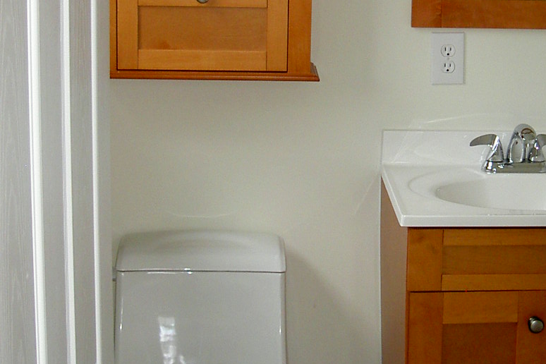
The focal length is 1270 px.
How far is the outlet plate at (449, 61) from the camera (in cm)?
306.8
